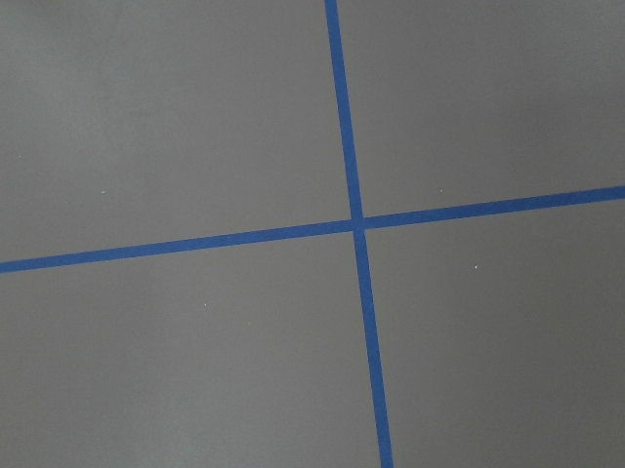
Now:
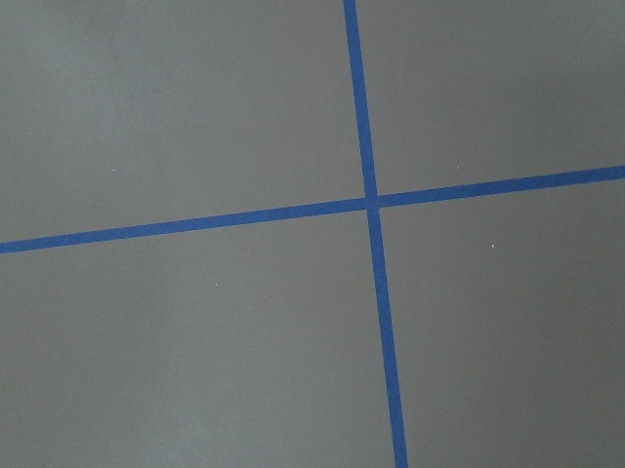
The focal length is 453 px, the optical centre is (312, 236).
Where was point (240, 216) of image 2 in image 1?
[229, 238]
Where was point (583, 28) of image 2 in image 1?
[560, 56]
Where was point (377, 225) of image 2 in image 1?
[363, 247]
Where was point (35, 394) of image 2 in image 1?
[25, 415]
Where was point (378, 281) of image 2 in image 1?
[364, 301]
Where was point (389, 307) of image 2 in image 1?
[375, 327]
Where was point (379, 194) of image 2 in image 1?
[364, 216]
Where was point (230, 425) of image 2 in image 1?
[220, 445]
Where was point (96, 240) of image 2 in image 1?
[86, 261]
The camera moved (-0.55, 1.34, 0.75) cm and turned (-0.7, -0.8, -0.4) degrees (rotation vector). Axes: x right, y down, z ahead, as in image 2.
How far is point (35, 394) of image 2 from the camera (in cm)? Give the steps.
Same point in image 1: (25, 415)
Lens distortion: small
With the camera's turn undone = (25, 415) rotated by (0.7, 0.8, 0.4) degrees = (34, 405)
Shift in y = 405 − 394 = 11 px
Pixels from centre = 405 − 236 = 169 px
Depth = (focal length × move down − pixels from centre × move ahead) ÷ shift = (453 × 1.34 − 169 × 0.75) ÷ 11 = (607.02 − 126.75) ÷ 11 = 480.27 ÷ 11 = 43.7 cm
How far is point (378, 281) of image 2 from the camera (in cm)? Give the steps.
Same point in image 1: (364, 301)
Lens distortion: small
With the camera's turn undone = (364, 301) rotated by (0.7, 0.8, 0.4) degrees = (370, 296)
Shift in y = 296 − 281 = 15 px
Pixels from centre = 296 − 236 = 60 px
Depth = (focal length × move down − pixels from centre × move ahead) ÷ shift = (453 × 1.34 − 60 × 0.75) ÷ 15 = (607.02 − 45) ÷ 15 = 562.02 ÷ 15 = 37.5 cm
